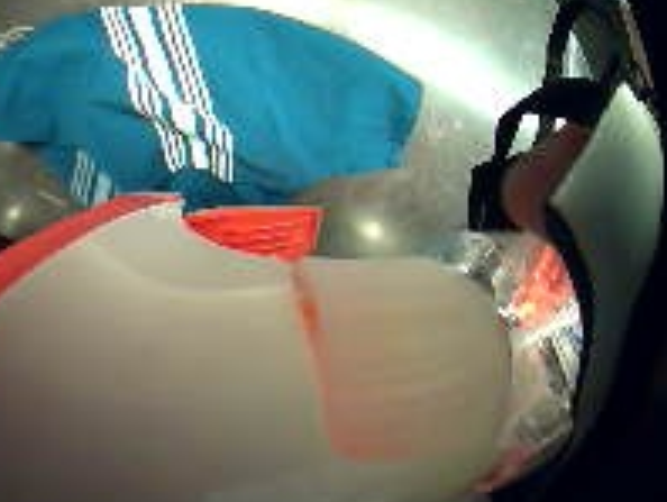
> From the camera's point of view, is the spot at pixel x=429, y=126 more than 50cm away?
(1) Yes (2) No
2
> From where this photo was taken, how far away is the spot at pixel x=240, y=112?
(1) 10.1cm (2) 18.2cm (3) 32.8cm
2
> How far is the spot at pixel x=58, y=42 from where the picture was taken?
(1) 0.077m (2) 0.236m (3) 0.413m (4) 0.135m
1
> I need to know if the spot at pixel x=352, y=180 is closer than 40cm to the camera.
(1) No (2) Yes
2
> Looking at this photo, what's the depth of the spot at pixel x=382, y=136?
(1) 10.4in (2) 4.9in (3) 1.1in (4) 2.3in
1
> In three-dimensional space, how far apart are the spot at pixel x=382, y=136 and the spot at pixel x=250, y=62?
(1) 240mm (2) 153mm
2
